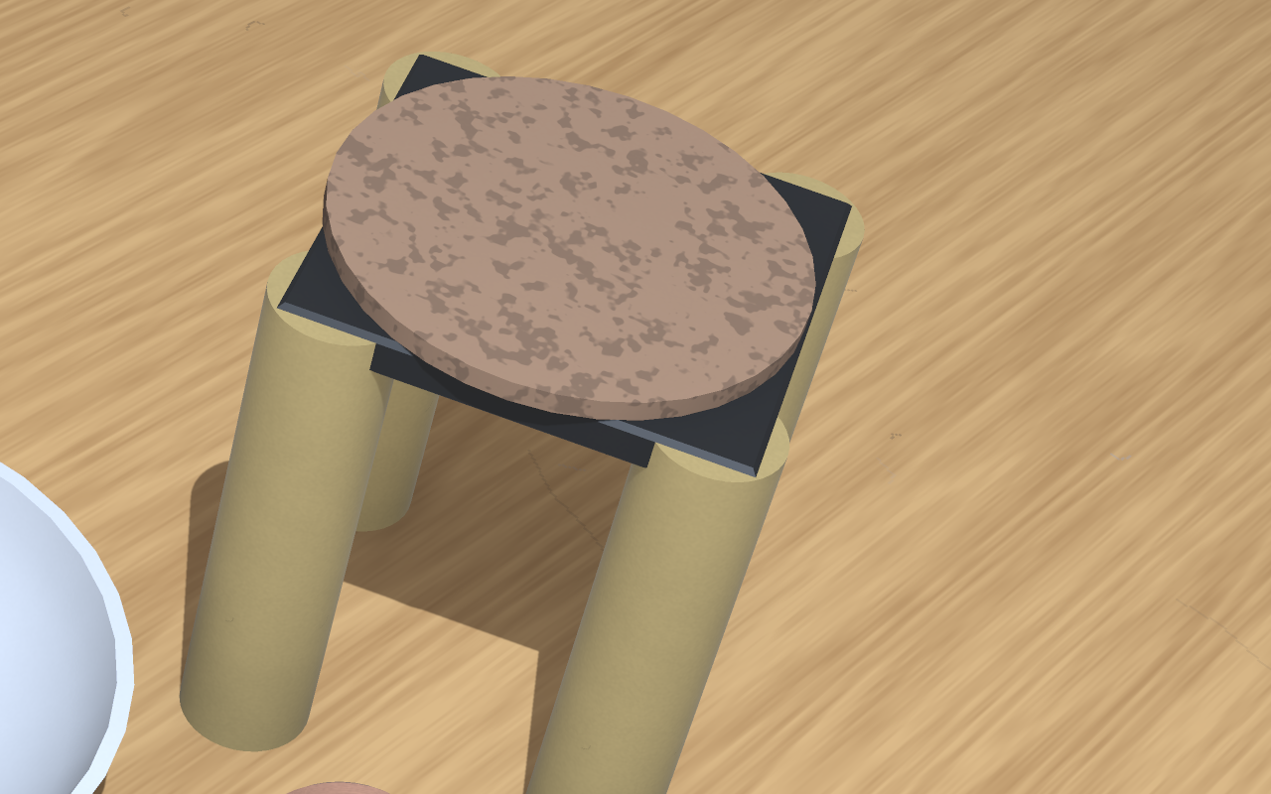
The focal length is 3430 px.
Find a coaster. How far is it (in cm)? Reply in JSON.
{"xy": [568, 248], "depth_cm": 59.1}
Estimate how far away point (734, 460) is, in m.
0.567
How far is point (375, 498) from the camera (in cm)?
67.6
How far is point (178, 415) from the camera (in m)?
0.694
